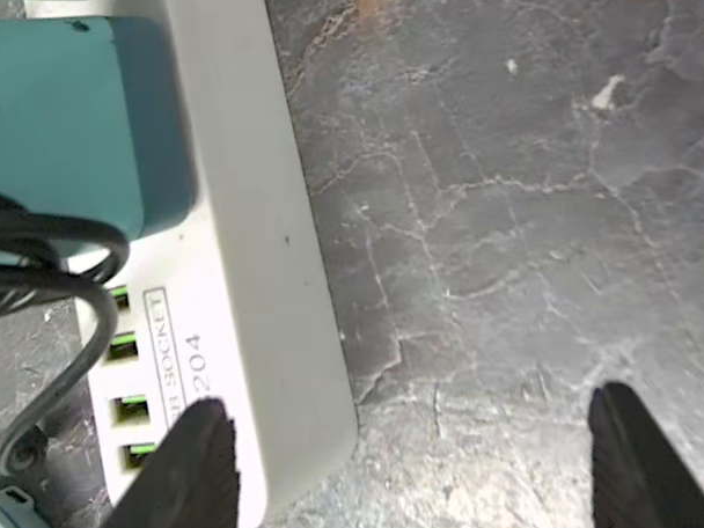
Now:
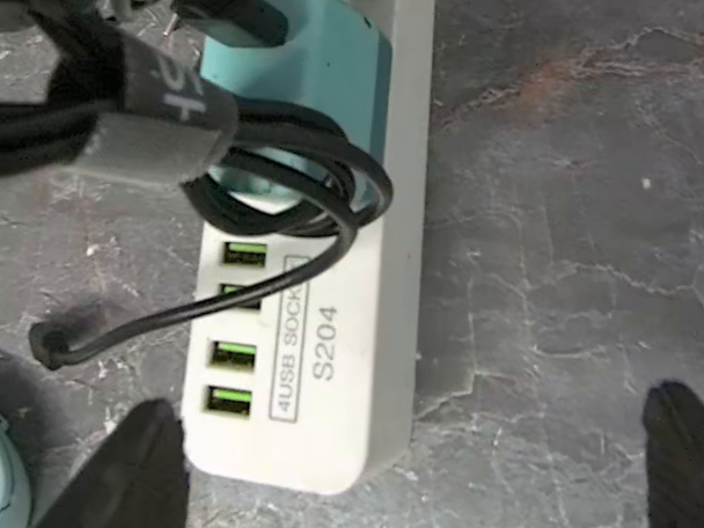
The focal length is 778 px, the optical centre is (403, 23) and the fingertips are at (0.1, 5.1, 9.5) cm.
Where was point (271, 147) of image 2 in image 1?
out of view
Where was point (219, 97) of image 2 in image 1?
out of view
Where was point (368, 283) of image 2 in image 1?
[219, 298]
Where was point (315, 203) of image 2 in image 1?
[21, 285]
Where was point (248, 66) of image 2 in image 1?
out of view
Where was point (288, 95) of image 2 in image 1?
out of view
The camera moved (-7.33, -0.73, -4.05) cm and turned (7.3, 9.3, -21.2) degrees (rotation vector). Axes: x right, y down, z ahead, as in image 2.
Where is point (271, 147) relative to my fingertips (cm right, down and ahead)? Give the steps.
Same point in image 1: out of view, so can't triangulate
Depth: about 13.2 cm
Right of the camera = (x - centre x) * depth / focal length = (271 - 403) * 13.2 / 778 = -2.2 cm
Down from the camera = (y - centre y) * depth / focal length = (147 - 23) * 13.2 / 778 = 2.1 cm
Offset = (right, down, depth) - fingertips = (-2.2, 2.1, 13.2) - (0.1, 5.1, 9.5) = (-2.3, -3.0, 3.7) cm
Between the fingers? no
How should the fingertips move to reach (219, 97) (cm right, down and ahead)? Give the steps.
Same point in image 1: out of view, so can't triangulate
Depth: about 11.9 cm
Right of the camera = (x - centre x) * depth / focal length = (219 - 403) * 11.9 / 778 = -2.8 cm
Down from the camera = (y - centre y) * depth / focal length = (97 - 23) * 11.9 / 778 = 1.1 cm
Offset = (right, down, depth) - fingertips = (-2.8, 1.1, 11.9) - (0.1, 5.1, 9.5) = (-2.9, -4.0, 2.4) cm
Between the fingers? no
